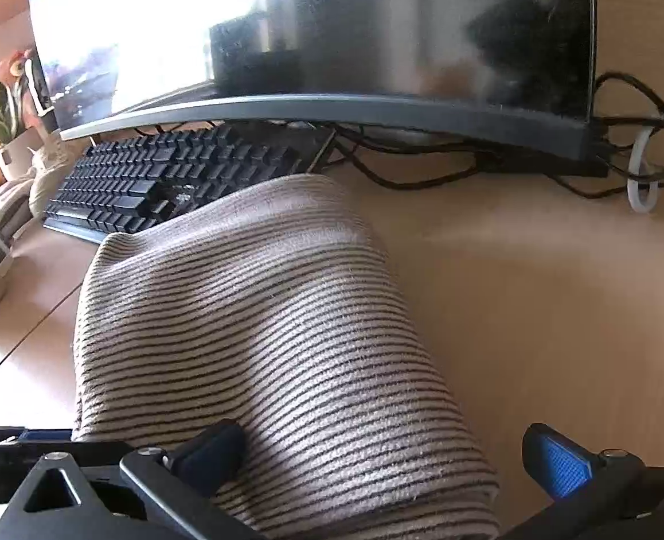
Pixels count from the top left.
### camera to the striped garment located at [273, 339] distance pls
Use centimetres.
14.6 centimeters

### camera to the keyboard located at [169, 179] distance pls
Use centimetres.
34.4 centimeters

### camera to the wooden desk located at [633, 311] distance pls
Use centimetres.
18.2 centimeters

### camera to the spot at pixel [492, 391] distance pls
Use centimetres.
17.1 centimeters

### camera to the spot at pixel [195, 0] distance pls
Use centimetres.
24.7 centimeters

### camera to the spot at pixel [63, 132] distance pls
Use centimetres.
55.2 centimeters

